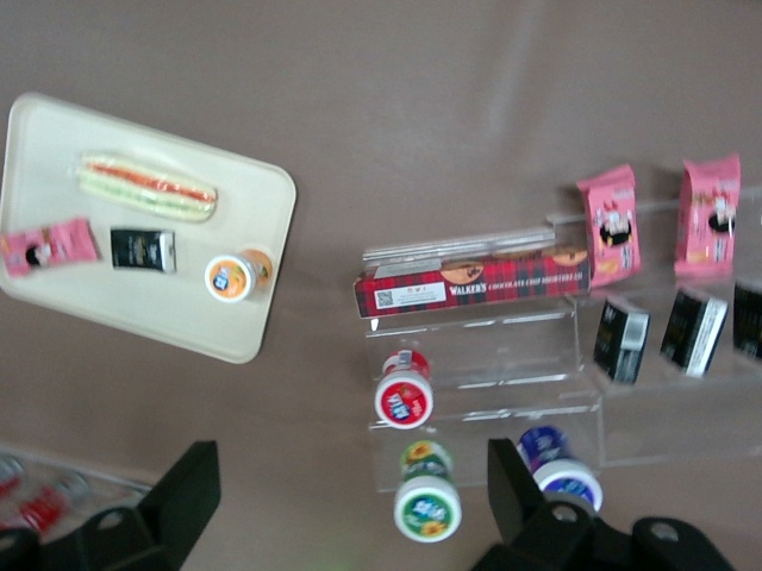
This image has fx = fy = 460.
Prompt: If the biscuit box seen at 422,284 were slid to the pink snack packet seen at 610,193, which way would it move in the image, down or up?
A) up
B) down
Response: A)

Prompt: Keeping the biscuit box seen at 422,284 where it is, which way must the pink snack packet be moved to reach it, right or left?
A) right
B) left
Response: B)

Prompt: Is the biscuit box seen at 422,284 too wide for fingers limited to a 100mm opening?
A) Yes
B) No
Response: B)

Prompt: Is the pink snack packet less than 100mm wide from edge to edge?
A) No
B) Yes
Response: B)

